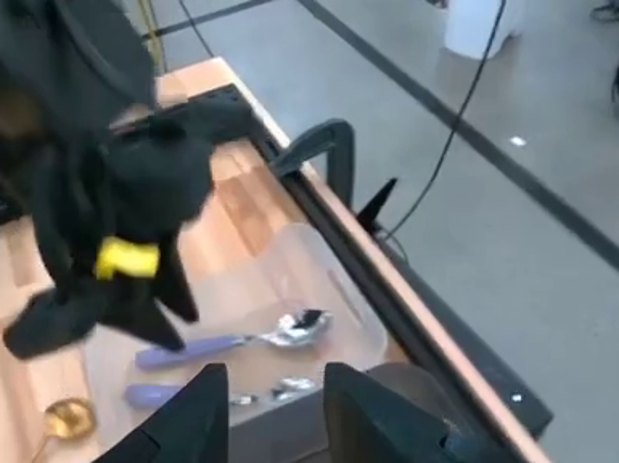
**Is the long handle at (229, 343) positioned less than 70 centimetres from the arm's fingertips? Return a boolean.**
True

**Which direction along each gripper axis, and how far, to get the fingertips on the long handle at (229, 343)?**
Left 1.5 centimetres, down 14.0 centimetres and forward 30.1 centimetres

